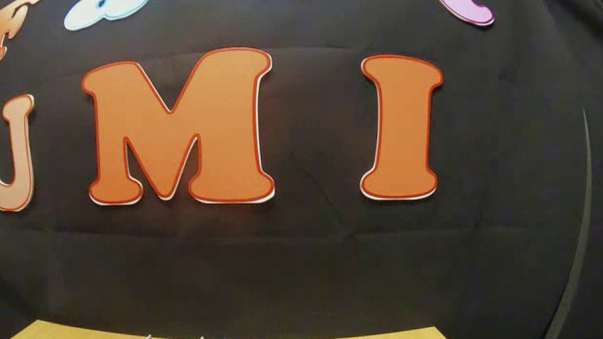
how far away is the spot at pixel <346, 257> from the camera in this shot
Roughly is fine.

approx. 21 inches

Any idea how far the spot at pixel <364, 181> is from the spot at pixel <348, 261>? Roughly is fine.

approx. 7 inches

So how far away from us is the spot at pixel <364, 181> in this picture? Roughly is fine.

approx. 20 inches

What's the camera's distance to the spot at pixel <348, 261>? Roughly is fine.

approx. 21 inches

